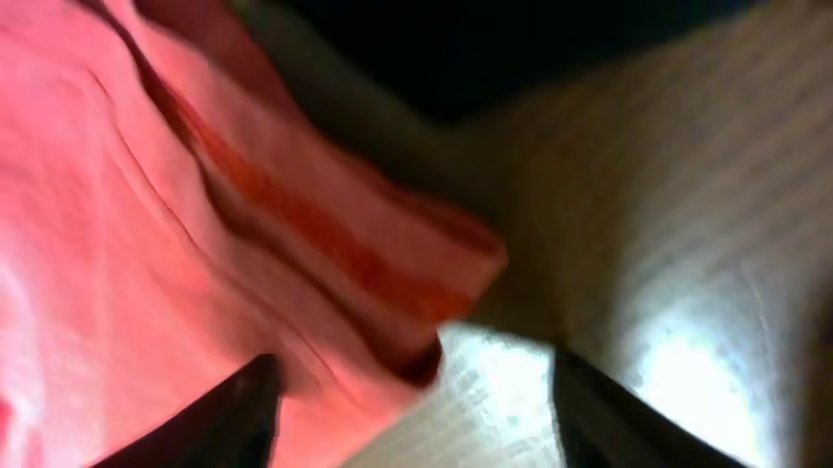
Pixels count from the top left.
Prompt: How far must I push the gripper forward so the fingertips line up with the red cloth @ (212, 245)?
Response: 1.9 centimetres

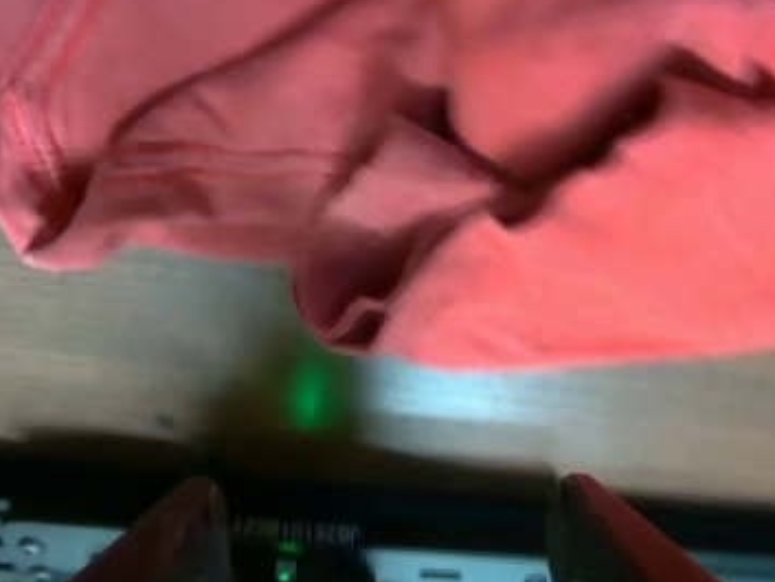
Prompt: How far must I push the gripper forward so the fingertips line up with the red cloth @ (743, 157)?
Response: 6.7 centimetres

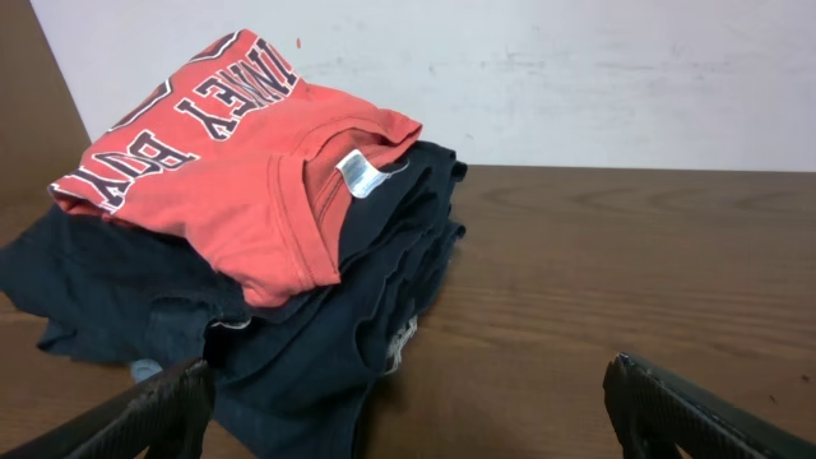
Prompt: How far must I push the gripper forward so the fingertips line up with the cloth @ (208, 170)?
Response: 17.5 centimetres

